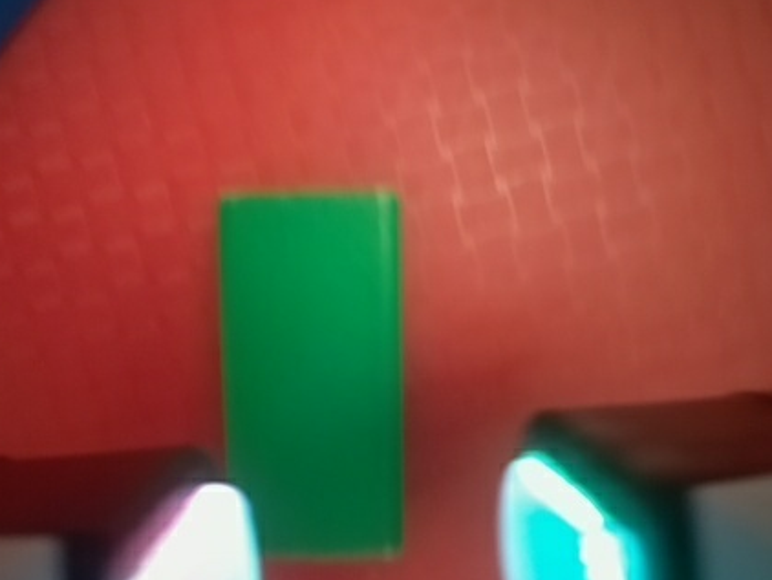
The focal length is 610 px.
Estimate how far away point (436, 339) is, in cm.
11.4
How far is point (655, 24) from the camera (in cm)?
11.2
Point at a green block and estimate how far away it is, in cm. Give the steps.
Pixel: (311, 366)
Edges: (309, 192), (315, 558)
Size in pixels = sqrt((315 - 309)**2 + (558 - 192)**2) = 366 px
Actual size ~ 6.4 cm
Depth = focal length * actual size / size in pixels = 610 * 6.4 / 366 = 10.7 cm
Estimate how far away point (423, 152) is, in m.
0.112
